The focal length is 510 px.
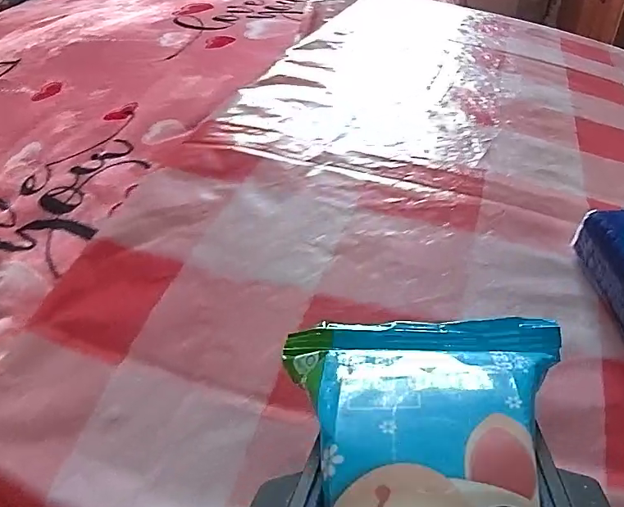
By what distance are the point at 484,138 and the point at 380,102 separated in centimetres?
7.1

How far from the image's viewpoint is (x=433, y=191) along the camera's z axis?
0.784ft

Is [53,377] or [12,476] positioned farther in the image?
[53,377]

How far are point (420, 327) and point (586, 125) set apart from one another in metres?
0.269

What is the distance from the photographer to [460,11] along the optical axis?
49.8 centimetres

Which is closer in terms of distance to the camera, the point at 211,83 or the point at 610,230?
the point at 610,230

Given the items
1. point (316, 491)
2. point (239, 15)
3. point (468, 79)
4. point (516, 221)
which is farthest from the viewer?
point (239, 15)

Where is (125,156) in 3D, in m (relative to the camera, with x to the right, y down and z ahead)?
(-0.186, -0.097, 0.467)

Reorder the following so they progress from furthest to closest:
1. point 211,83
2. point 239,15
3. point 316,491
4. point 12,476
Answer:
point 239,15
point 211,83
point 12,476
point 316,491

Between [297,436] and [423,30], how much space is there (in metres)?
0.403

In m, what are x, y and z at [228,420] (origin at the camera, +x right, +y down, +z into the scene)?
(-0.028, 0.052, 0.152)

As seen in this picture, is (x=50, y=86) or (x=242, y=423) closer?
(x=242, y=423)

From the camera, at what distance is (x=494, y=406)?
9.2 cm

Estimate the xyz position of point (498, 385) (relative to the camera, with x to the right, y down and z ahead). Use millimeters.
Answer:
(39, 28, 97)

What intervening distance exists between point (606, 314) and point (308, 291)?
121mm

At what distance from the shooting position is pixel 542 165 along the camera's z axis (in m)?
0.261

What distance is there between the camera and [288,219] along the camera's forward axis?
0.224 meters

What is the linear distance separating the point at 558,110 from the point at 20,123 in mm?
631

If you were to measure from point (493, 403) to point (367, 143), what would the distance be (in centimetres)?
20.0

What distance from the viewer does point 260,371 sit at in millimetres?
165

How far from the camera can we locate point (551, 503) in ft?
0.251

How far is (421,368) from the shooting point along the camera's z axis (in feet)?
0.345

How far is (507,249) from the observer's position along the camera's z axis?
207 millimetres
